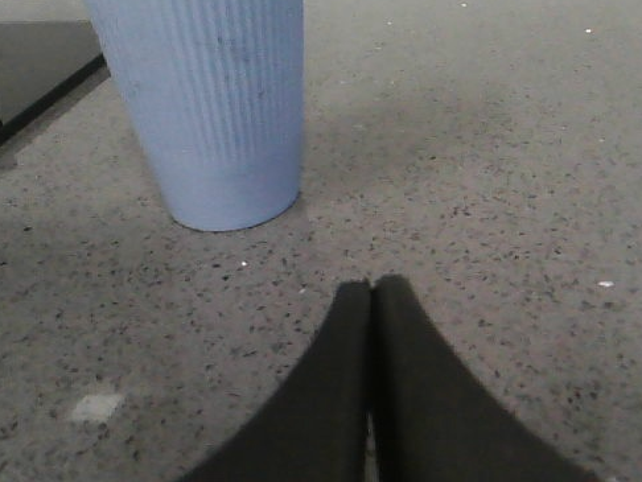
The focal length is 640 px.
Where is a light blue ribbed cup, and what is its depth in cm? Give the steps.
Position in the image: (202, 73)
Edge pixels: (111, 74), (303, 74)
Size in the image = 303 − 111 = 192 px
Physical size ≈ 6.7 cm
Depth = focal length × physical size ÷ size in the image = 640 × 6.7 ÷ 192 = 22.3 cm
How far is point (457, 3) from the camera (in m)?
0.505
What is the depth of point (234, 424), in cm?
17.6
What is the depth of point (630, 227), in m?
0.245
